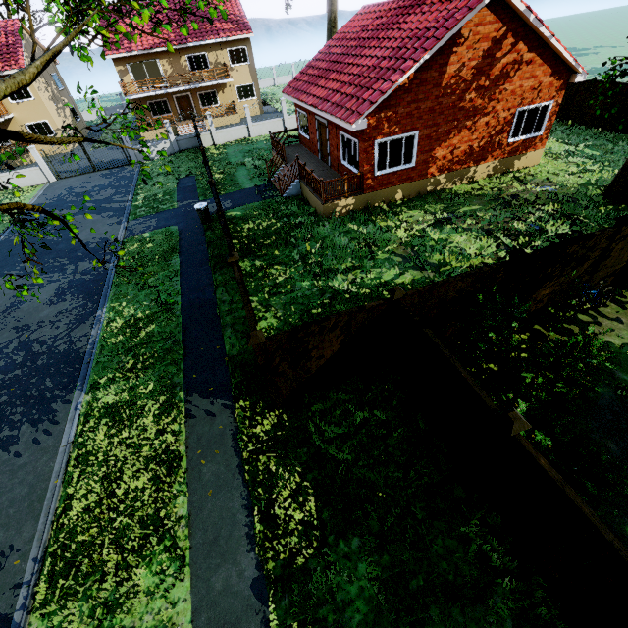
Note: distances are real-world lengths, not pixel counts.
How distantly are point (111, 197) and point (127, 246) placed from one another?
8.16 metres

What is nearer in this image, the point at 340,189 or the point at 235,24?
the point at 340,189

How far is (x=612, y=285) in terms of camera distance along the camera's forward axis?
9.30m

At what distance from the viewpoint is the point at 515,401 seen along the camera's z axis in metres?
6.29

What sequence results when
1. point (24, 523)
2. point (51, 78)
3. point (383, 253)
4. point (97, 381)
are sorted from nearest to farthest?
point (24, 523)
point (97, 381)
point (383, 253)
point (51, 78)

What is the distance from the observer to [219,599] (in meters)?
5.23

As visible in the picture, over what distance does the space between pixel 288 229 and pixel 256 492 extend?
1065cm

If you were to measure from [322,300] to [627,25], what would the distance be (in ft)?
306

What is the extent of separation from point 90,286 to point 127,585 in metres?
11.2

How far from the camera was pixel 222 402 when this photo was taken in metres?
8.00

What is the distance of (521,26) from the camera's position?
12.0 m

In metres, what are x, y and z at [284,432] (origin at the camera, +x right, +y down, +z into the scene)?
(-0.68, 2.69, 7.15)

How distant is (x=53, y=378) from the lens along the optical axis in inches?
371

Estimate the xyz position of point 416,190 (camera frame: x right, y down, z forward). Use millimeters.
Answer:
(4901, -5886, 15008)

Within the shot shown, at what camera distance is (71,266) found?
47.0 feet

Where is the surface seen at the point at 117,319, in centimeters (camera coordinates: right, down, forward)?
(-687, 19, 1097)

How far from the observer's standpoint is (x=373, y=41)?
14.3 meters

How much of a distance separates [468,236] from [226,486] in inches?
459

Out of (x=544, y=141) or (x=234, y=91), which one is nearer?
(x=544, y=141)

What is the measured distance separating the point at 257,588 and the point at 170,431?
12.4 ft

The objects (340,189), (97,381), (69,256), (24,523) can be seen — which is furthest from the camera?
(69,256)

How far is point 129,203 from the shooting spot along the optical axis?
19.4 meters

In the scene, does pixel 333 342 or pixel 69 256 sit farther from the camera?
pixel 69 256
